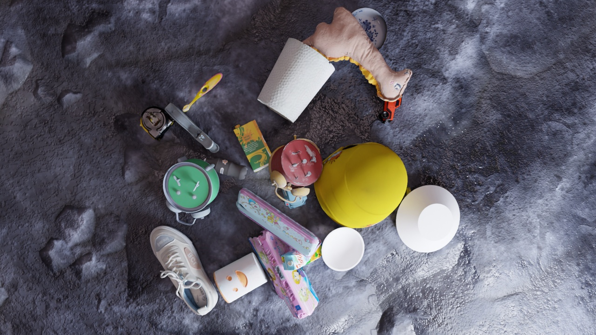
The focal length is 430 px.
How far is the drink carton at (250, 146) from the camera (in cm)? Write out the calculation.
Opposite edges: (238, 124), (261, 170)
Real span ≈ 12.5 cm
Span in the image = √((261 - 238)² + (170 - 124)²) = 51 px
Depth = focal length · real span / span in the image = 430 · 12.5 / 51 = 105.4 cm
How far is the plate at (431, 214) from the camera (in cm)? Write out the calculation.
Opposite edges: (427, 185), (427, 252)
Real span ≈ 16.8 cm
Span in the image = 252 - 185 = 67 px
Depth = focal length · real span / span in the image = 430 · 16.8 / 67 = 107.8 cm
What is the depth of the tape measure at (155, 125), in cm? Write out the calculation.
Opposite edges: (144, 110), (166, 131)
Real span ≈ 7.5 cm
Span in the image = √((166 - 144)² + (131 - 110)²) = 30 px
Depth = focal length · real span / span in the image = 430 · 7.5 / 30 = 107.5 cm
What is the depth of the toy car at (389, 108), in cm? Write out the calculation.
Opposite edges: (401, 96), (388, 121)
Real span ≈ 7.3 cm
Span in the image = √((401 - 388)² + (121 - 96)²) = 28 px
Depth = focal length · real span / span in the image = 430 · 7.3 / 28 = 112.1 cm
